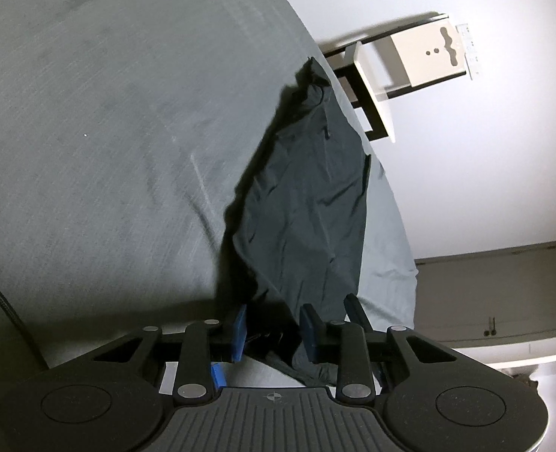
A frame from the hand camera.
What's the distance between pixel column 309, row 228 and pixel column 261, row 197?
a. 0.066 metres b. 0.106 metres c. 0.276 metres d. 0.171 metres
a
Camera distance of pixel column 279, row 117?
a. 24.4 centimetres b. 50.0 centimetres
a
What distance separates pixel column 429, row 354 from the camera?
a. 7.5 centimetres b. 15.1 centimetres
a
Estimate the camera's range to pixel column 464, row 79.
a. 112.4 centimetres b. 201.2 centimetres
a
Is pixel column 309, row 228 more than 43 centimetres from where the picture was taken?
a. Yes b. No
b
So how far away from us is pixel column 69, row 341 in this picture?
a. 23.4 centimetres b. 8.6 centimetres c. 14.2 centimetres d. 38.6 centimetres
b
